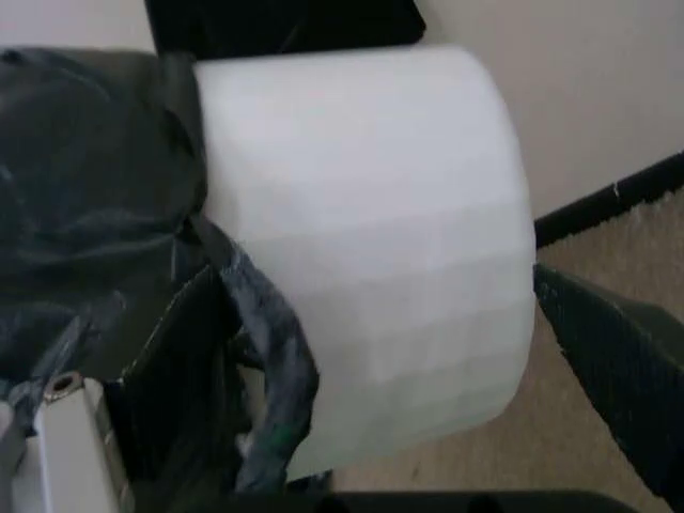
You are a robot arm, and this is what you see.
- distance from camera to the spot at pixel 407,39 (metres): 0.45
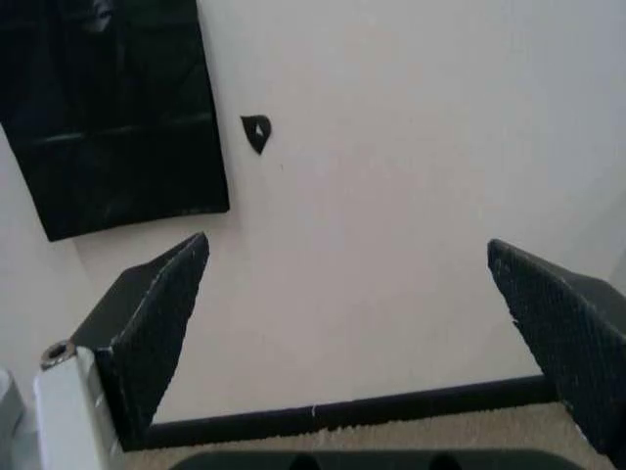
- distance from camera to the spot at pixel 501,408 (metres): 0.69
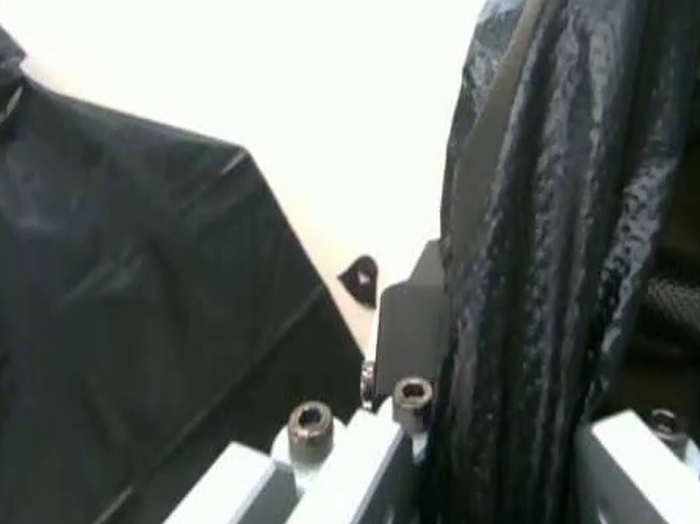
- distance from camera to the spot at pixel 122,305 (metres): 0.43
